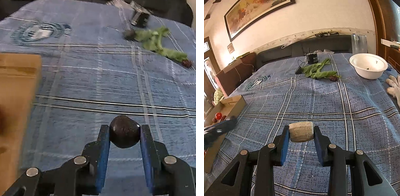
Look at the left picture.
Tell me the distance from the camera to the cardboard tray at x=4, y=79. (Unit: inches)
roughly 9.1 in
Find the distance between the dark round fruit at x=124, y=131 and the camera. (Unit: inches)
roughly 4.4 in
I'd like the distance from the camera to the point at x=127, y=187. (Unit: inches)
roughly 6.0 in
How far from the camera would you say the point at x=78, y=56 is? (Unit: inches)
roughly 11.8 in
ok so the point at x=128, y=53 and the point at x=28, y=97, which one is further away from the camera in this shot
the point at x=128, y=53
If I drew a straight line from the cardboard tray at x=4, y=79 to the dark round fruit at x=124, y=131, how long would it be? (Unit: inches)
roughly 8.6 in
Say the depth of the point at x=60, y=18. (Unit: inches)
roughly 17.2 in
